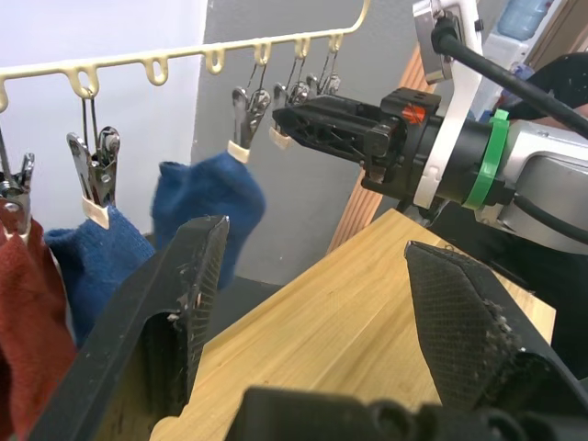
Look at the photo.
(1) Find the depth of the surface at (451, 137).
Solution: Roughly 0.192 meters.
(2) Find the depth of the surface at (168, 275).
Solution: Roughly 0.069 meters.
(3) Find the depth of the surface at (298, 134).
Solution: Roughly 0.234 meters.
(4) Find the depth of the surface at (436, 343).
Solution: Roughly 0.082 meters.
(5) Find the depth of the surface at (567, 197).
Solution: Roughly 0.171 meters.
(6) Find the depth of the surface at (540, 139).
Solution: Roughly 0.181 meters.
